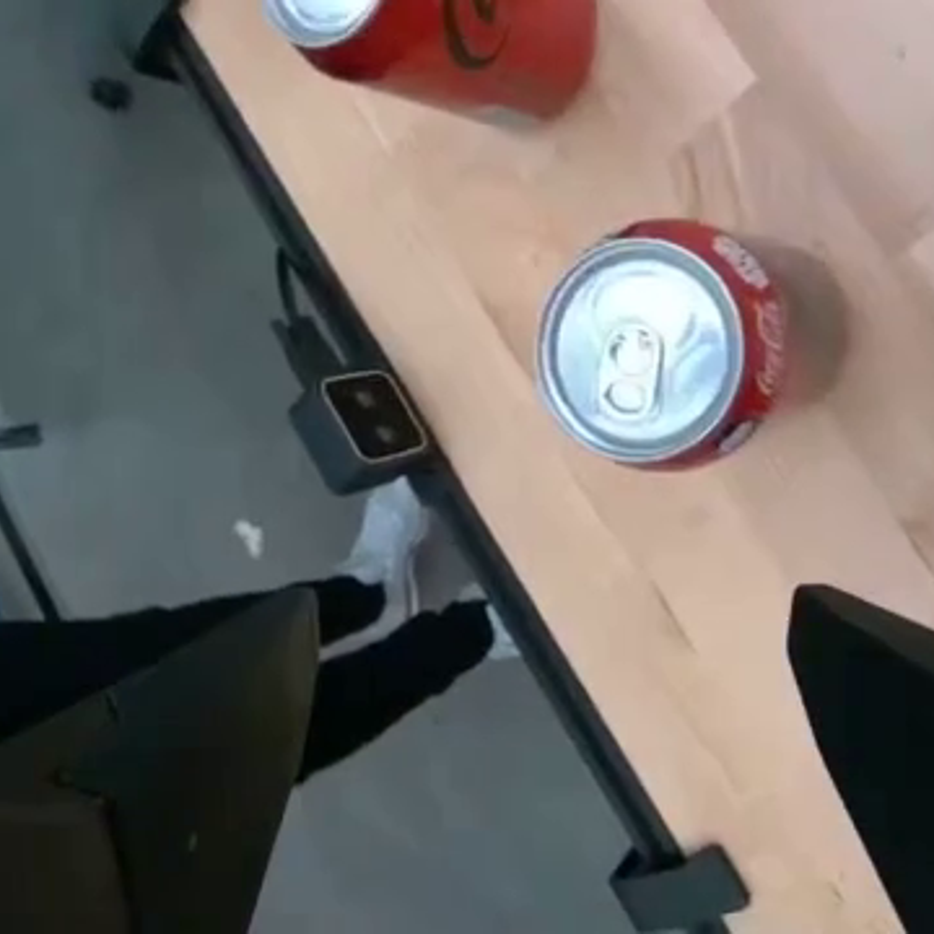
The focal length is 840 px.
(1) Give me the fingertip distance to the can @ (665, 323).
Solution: Approximately 0.110 metres
